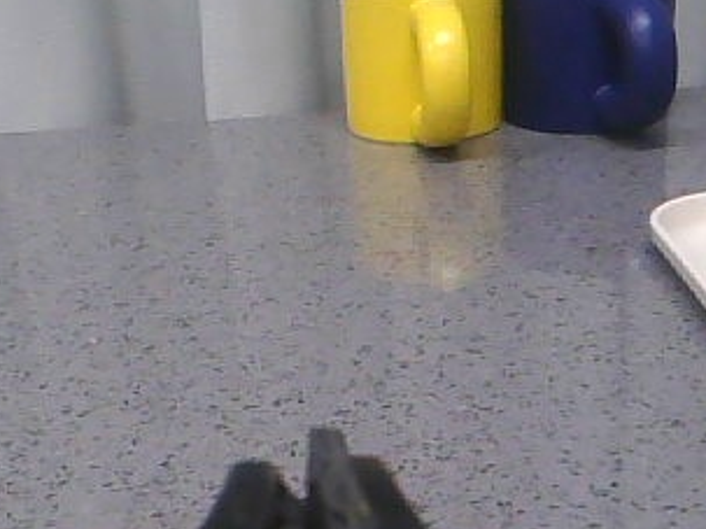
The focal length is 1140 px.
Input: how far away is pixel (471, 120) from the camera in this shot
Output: 60.7 centimeters
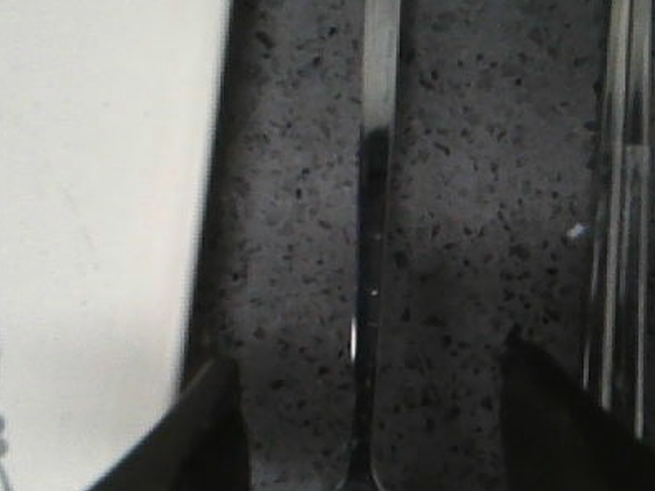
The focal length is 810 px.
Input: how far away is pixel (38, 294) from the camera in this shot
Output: 17.2 centimeters
